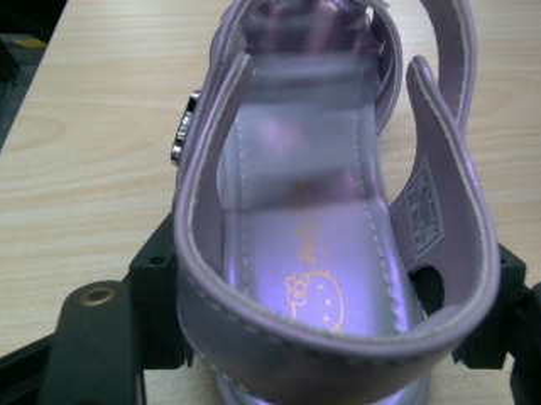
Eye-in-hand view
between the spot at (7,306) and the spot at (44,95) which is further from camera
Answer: The spot at (44,95), it's more distant.
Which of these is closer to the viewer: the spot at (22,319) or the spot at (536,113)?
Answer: It looks like the spot at (22,319) is nearer.
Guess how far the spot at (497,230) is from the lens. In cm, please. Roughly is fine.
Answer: 12 centimetres or so.
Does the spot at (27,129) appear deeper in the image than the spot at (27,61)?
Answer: No.
